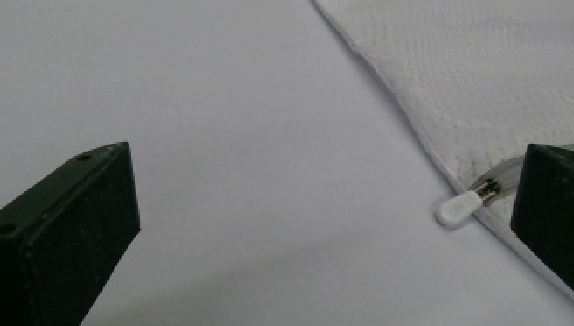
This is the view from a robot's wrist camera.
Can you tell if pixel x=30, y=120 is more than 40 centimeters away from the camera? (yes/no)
no
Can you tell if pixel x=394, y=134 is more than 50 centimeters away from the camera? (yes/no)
no
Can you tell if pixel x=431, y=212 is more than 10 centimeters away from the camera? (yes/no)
yes
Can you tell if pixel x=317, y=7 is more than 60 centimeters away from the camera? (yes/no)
no
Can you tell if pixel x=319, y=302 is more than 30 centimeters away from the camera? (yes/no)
no
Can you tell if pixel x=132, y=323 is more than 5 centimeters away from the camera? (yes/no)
yes
